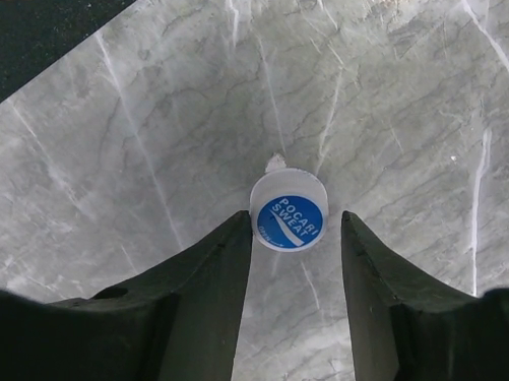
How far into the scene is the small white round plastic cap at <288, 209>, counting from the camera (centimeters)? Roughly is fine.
Around 14 centimeters.
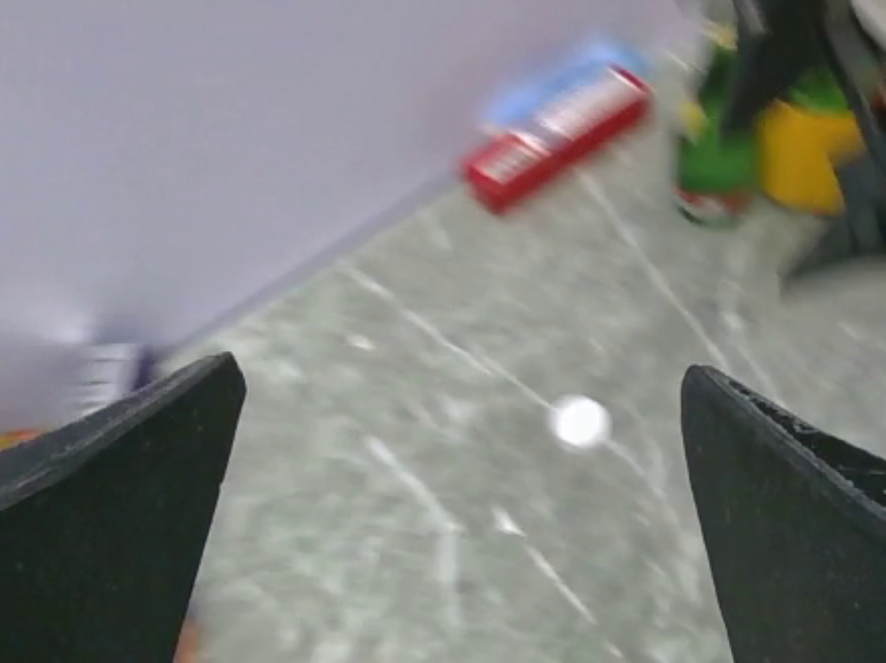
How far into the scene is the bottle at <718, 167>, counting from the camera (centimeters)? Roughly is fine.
Around 61 centimeters.
